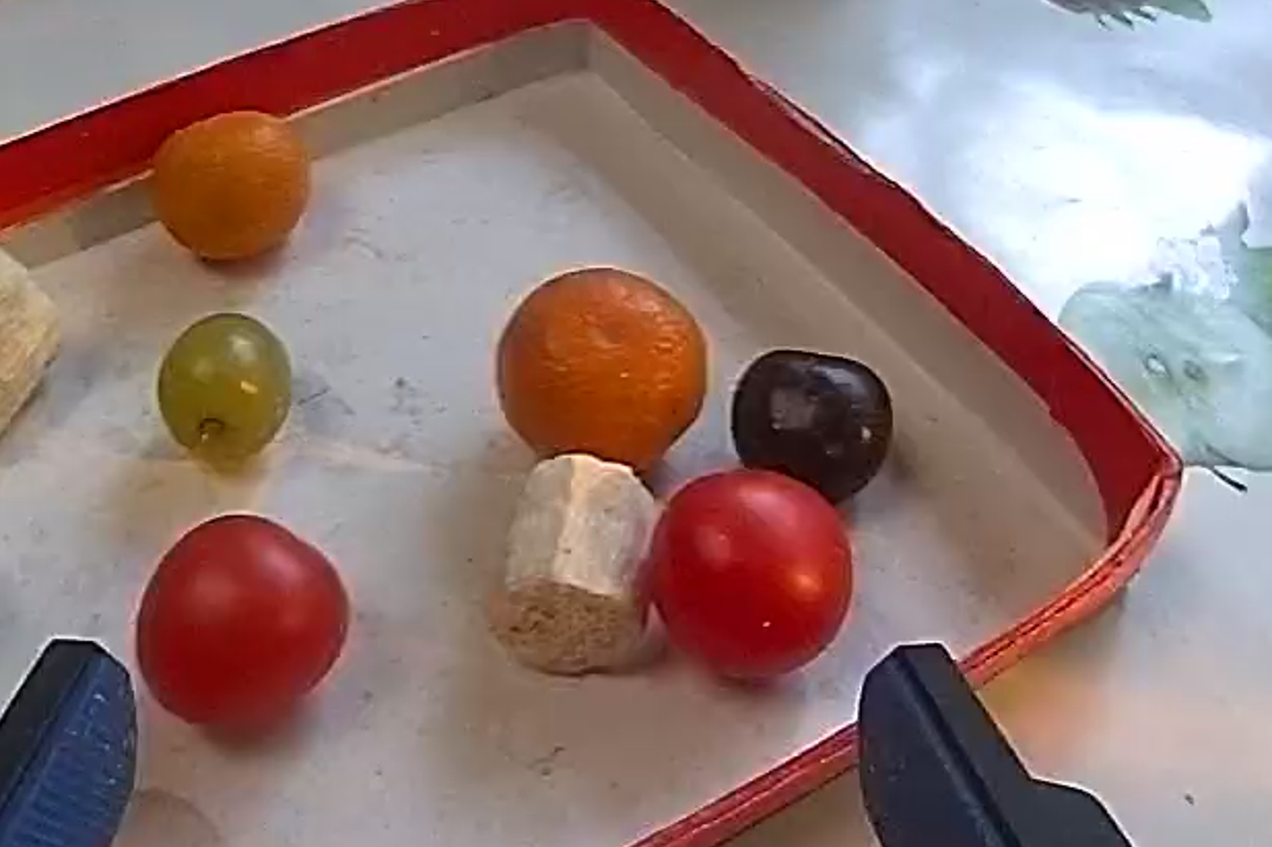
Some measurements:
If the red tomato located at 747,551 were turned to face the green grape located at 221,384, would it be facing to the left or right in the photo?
left
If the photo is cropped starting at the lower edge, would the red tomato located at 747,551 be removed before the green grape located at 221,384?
yes
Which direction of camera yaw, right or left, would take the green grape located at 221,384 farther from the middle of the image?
right
